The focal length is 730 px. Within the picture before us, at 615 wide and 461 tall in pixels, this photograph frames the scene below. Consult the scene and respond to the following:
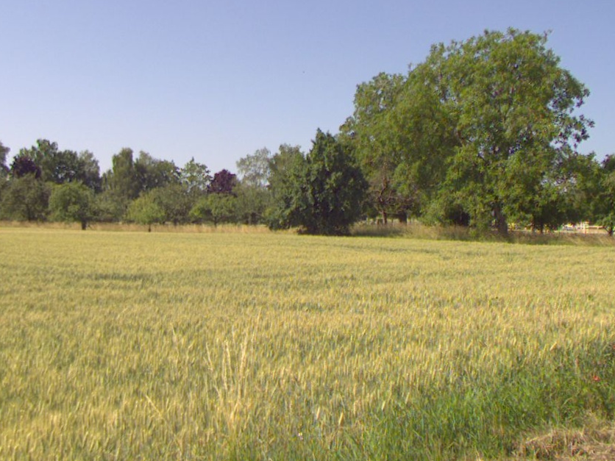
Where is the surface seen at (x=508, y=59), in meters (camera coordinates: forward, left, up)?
(52.04, -13.60, 11.31)

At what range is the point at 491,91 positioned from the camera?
60800mm

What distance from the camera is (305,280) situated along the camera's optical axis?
54.6 feet

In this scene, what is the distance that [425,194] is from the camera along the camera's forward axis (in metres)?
54.1

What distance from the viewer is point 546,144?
5168cm

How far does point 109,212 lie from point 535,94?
41765 mm

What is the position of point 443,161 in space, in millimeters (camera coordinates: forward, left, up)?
(56558, -10092, 5028)

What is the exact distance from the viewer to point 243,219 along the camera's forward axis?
78641 mm

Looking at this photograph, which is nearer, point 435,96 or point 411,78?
point 435,96

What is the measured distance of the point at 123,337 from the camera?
7667mm

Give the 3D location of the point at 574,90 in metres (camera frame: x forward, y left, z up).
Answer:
(52.76, -18.06, 9.26)

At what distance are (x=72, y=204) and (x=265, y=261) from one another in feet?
176

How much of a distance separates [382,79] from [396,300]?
196 feet

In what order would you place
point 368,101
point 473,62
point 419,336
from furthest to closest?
1. point 368,101
2. point 473,62
3. point 419,336

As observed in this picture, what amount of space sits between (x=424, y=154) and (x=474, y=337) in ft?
167

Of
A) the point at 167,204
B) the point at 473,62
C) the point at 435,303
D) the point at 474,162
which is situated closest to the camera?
the point at 435,303

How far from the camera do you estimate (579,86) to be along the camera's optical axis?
5134cm

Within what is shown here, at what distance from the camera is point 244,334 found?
773cm

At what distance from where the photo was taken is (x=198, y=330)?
8133 mm

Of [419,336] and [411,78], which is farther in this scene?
[411,78]

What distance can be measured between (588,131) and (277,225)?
73.9 ft

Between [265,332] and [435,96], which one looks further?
[435,96]

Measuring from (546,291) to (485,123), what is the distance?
129ft
